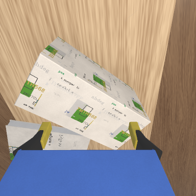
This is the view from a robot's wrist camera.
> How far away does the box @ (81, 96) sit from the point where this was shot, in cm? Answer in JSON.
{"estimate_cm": 16.1}
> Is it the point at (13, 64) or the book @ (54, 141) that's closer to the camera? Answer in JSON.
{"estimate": "point at (13, 64)"}
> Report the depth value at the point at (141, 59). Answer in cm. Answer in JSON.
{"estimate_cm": 23.7}
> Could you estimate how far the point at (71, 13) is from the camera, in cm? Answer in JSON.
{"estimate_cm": 19.4}
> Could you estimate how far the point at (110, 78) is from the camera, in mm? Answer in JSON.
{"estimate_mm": 220}
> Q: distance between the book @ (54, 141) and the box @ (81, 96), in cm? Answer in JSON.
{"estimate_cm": 20.1}
